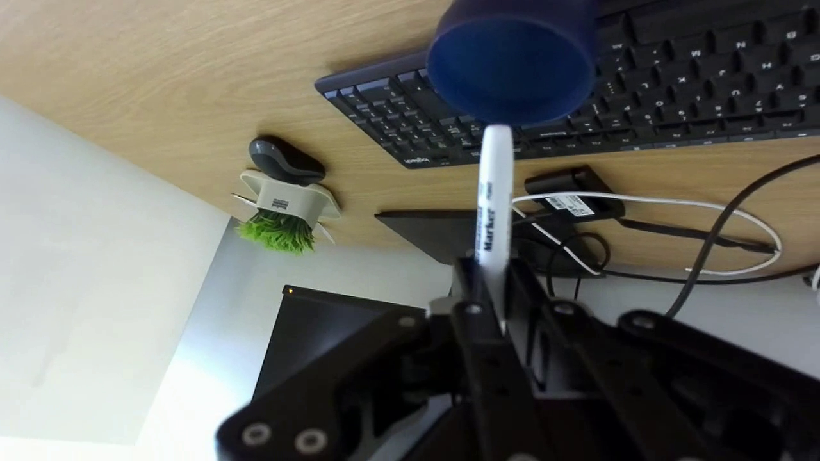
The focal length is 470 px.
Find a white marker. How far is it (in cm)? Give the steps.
Pixel: (495, 193)
Edges: (477, 224), (511, 226)
Apparent size = sqrt((511 - 477)**2 + (226 - 224)**2) = 34 px
Physical size ~ 1.2 cm
Depth = focal length * physical size / apparent size = 470 * 1.2 / 34 = 16.6 cm
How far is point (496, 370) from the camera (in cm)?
9.3
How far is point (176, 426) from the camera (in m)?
1.10
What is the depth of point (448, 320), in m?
0.13
